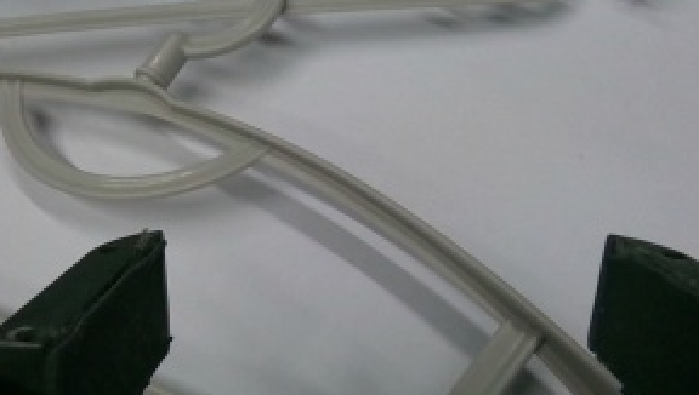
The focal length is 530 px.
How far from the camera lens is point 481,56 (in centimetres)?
23.6

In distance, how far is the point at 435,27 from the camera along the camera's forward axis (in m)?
0.249

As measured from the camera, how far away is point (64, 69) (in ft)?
0.788

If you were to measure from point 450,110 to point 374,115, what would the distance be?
30 mm

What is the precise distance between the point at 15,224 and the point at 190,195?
65 millimetres

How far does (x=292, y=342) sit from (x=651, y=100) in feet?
0.562

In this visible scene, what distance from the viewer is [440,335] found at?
0.158 meters

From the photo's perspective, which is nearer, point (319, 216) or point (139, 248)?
point (139, 248)

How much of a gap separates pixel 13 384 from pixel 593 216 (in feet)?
0.573

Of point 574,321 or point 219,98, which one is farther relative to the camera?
point 219,98

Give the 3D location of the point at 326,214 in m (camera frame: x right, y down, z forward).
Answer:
(-0.008, 0.006, 0.186)

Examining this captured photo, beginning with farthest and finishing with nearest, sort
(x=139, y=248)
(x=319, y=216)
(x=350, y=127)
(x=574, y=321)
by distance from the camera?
(x=350, y=127) → (x=319, y=216) → (x=574, y=321) → (x=139, y=248)

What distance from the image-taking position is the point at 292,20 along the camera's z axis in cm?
25.7

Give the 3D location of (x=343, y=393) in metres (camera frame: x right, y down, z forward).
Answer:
(-0.002, 0.056, 0.148)

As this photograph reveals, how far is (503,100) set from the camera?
219mm

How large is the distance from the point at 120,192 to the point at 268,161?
0.176 ft

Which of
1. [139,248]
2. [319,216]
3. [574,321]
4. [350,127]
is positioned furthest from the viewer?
[350,127]

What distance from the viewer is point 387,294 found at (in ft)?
0.547

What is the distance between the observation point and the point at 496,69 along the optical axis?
230mm

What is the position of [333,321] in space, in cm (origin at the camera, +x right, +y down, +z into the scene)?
(-0.5, 3.8, 16.2)

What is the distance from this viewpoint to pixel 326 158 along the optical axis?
0.202 m

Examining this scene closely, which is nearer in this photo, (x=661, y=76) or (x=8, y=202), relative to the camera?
(x=8, y=202)

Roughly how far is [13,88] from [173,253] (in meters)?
0.109
